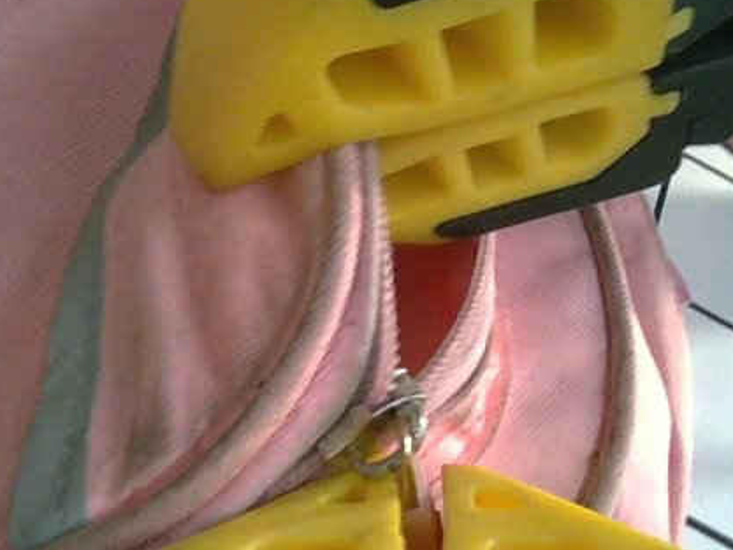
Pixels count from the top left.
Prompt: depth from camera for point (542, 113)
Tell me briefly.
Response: 8.9 centimeters from the camera.

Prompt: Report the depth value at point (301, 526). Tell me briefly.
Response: 7.5 centimeters.

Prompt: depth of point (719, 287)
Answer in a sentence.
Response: It's about 32.1 centimeters away.

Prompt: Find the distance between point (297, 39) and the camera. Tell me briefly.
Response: Estimated at 7.5 centimeters.

